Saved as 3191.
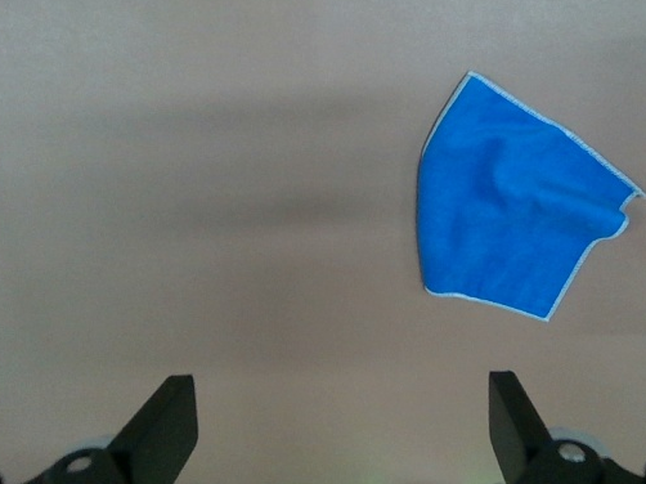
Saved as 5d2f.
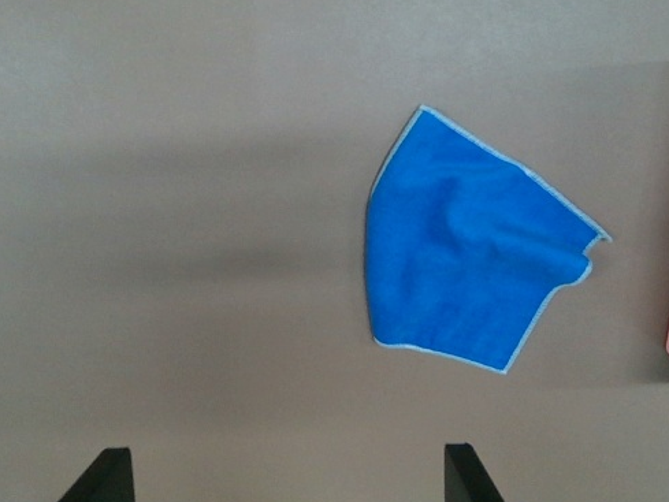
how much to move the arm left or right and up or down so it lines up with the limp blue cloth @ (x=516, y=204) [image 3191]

right: 16.2cm, up: 1.2cm

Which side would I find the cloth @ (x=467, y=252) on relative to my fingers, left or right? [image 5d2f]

right

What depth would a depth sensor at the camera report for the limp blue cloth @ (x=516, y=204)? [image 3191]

52.7cm

